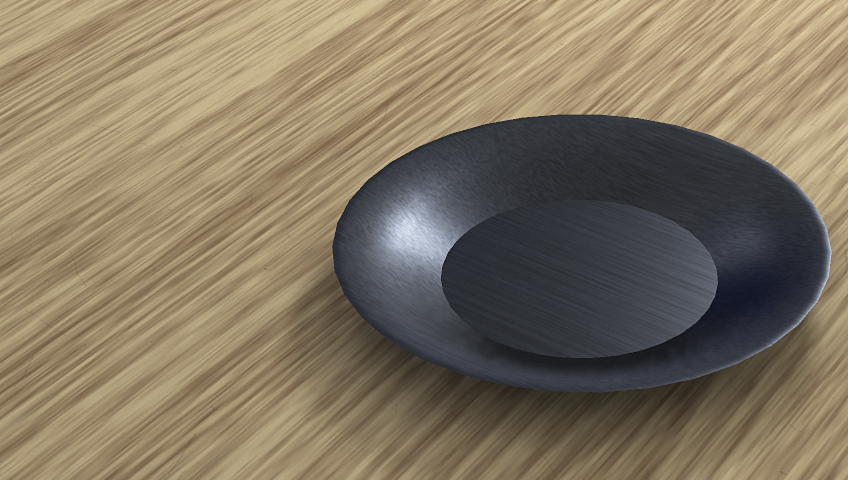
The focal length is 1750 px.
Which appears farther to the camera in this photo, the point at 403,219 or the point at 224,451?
the point at 403,219

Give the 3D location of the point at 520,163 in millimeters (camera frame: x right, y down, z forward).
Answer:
(37, -29, 672)

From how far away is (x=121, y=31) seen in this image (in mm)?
805

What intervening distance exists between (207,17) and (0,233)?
0.617 ft

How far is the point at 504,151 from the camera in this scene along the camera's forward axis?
674 millimetres

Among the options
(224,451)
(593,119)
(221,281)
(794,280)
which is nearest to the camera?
(224,451)

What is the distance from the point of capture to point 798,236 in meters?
0.61

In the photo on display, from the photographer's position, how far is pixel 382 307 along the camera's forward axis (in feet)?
1.93

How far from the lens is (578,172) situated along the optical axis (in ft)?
2.20

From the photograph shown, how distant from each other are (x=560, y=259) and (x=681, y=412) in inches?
3.53

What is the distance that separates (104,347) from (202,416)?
0.06 m

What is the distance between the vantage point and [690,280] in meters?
0.62

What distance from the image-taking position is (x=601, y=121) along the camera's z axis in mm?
681

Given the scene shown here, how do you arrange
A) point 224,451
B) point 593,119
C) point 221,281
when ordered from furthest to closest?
point 593,119 > point 221,281 > point 224,451

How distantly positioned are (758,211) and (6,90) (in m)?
0.33

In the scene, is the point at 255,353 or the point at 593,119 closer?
the point at 255,353

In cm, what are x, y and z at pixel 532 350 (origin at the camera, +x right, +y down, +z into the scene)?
(3.6, 3.7, 58.7)

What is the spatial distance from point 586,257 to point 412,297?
0.07 meters

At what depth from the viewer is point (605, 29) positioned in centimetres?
78.8

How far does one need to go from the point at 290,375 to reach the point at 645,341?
0.393 feet

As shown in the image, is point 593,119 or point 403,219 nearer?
point 403,219

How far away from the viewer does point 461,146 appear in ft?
2.21

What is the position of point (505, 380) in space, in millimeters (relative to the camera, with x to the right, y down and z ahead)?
(26, 44, 549)
